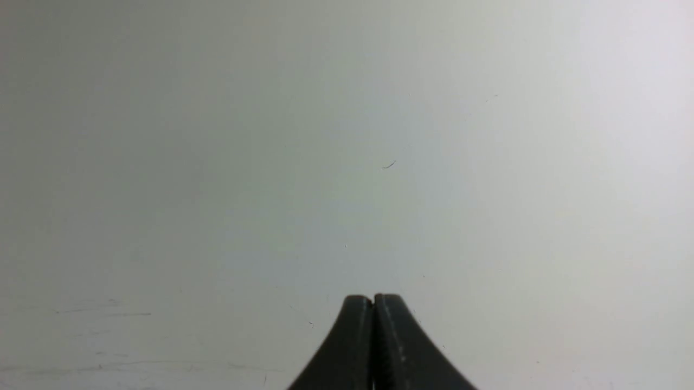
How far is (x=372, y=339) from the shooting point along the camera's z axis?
0.097 metres

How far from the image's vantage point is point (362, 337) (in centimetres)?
9.4
